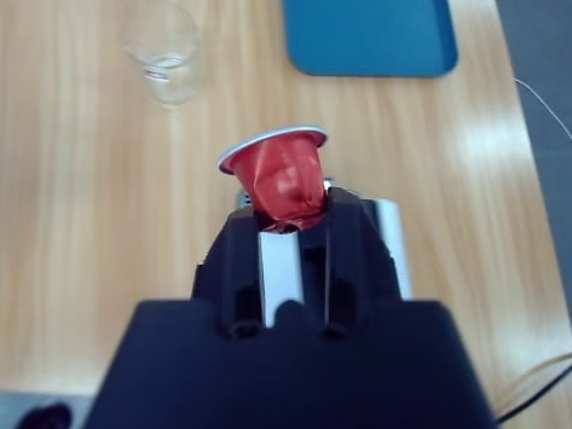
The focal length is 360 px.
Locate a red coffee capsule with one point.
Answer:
(281,180)

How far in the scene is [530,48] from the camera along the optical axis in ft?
5.167

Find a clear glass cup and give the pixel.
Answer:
[166, 52]

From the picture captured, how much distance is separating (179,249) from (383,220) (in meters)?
0.247

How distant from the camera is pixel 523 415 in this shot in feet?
1.360

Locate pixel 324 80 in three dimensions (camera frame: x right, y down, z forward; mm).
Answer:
(49, -170, 457)

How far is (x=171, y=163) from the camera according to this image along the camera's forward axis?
0.400 m

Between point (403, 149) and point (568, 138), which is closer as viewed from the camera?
point (403, 149)

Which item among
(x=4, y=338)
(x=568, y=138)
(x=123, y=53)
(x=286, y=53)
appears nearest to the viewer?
(x=4, y=338)

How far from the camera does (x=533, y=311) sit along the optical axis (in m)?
0.444

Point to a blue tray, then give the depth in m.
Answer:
(369, 18), 0.486 m

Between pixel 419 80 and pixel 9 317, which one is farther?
pixel 419 80

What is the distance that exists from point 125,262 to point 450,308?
0.371 m

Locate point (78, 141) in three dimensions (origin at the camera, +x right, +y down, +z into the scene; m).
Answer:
(-0.223, -0.078, 0.387)

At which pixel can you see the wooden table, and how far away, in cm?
[38,214], 36.5 cm

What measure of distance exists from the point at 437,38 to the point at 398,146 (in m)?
0.179

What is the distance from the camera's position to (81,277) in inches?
14.18

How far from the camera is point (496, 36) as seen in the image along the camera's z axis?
522 millimetres

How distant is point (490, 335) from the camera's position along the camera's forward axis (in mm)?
427

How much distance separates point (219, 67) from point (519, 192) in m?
0.420

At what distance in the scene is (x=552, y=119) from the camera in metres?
1.517
